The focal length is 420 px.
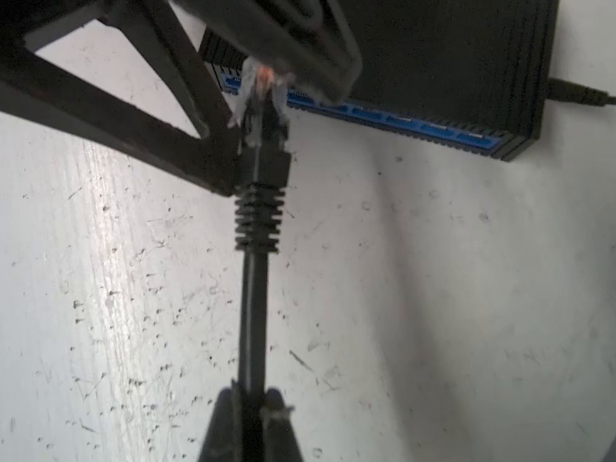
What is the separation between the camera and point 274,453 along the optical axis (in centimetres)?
7.8

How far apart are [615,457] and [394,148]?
132mm

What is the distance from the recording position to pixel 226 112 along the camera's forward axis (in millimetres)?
109

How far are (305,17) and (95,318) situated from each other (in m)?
0.165

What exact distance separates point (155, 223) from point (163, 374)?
6.1 cm

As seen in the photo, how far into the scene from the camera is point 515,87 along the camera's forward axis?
0.170 metres

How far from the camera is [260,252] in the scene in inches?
3.75

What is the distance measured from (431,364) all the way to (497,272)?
4.4 centimetres

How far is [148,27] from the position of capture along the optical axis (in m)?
0.108

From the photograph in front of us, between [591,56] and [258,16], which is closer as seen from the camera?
[258,16]

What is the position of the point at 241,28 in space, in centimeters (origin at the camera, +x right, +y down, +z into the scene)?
(-1.1, -3.2, 6.7)

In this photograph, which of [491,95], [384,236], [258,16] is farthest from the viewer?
[384,236]

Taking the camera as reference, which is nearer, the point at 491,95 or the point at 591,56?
the point at 491,95

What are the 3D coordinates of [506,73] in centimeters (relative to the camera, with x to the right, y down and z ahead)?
(7.7, -5.8, 17.1)

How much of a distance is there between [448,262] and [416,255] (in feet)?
0.042

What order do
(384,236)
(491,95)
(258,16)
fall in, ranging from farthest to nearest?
(384,236) → (491,95) → (258,16)

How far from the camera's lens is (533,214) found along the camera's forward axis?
19.3 cm

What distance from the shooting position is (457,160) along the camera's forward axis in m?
0.195

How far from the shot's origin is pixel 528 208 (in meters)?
0.193

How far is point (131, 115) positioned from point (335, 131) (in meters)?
0.119

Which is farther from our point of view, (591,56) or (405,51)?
(591,56)

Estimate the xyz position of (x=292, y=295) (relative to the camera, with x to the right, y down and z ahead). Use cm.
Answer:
(-0.8, 2.5, 18.8)

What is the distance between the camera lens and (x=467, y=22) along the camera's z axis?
0.174 metres
